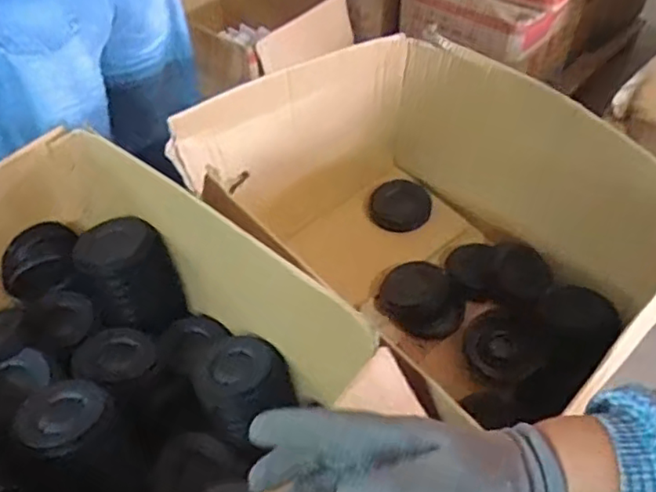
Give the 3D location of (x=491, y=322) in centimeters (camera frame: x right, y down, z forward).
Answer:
(28.7, 13.5, 107.8)

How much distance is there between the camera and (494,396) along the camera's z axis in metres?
0.982

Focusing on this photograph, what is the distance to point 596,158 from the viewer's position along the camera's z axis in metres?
1.229

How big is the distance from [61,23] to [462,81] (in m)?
0.647

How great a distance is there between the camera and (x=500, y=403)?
97.3cm

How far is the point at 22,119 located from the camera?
0.951 meters

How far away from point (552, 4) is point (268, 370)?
4.761 ft

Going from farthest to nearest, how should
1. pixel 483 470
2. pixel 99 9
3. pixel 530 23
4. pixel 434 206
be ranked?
pixel 530 23 → pixel 434 206 → pixel 99 9 → pixel 483 470

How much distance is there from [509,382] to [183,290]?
1.844ft

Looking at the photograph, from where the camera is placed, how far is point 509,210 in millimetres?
1384

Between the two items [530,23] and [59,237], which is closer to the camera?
[59,237]

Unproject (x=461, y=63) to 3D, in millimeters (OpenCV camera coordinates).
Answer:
(225, -308, 1035)

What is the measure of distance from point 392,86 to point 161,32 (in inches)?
16.37

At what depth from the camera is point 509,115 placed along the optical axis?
1135mm

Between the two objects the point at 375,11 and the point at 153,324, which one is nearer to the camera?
the point at 153,324

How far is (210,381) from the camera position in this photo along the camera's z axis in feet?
2.820

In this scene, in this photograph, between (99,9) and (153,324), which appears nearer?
(99,9)

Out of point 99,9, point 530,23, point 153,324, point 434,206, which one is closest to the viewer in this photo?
point 99,9

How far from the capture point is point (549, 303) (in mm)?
1101

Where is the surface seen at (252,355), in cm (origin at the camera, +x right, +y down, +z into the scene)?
(-11.2, 16.2, 91.0)

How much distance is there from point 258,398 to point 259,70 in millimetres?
1245

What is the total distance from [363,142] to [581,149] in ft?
1.412

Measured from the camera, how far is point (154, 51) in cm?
107.2
